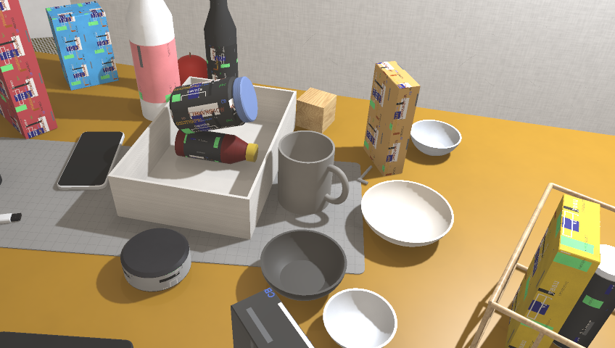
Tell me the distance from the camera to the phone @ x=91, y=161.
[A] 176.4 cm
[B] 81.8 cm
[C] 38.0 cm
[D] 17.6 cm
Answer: B
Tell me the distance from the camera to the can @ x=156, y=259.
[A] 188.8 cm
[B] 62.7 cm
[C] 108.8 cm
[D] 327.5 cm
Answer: B
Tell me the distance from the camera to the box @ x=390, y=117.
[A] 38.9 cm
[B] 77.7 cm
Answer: B
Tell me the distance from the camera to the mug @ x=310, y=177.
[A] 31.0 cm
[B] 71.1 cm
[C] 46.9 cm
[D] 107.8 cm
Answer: B
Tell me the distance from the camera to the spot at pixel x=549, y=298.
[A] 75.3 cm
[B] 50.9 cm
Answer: B
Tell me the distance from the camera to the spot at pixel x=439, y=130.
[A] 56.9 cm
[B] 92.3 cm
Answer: B
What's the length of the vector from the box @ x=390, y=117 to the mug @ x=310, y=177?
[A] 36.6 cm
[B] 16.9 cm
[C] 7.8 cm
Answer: B
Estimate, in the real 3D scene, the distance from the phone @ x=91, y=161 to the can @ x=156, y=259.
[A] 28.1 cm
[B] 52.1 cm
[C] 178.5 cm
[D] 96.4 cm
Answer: A
